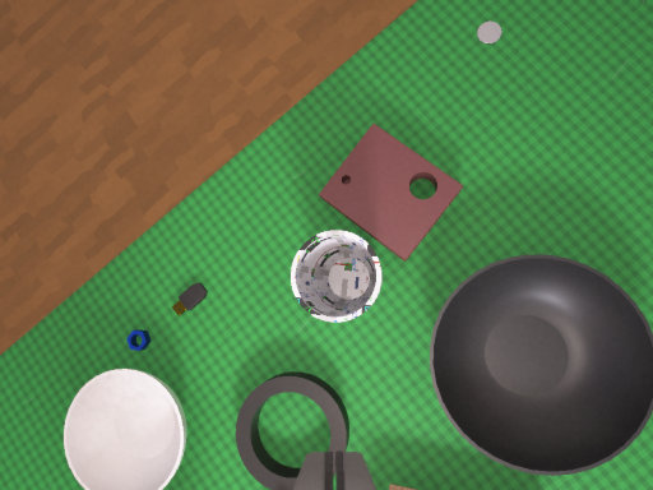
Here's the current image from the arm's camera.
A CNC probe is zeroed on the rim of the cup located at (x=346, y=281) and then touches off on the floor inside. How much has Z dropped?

About 9.0 centimeters

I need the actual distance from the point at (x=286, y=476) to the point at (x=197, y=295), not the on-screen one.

About 19.2 centimeters

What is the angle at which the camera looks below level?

About 79°

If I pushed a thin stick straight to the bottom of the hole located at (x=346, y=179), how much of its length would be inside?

About 1.7 centimeters

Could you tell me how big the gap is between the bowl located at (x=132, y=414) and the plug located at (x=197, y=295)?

About 6.1 centimeters

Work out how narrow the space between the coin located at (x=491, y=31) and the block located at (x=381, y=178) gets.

About 13.1 centimeters

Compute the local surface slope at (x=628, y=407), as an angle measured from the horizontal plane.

About 60°

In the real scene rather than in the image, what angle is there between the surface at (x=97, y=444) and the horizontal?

About 49°

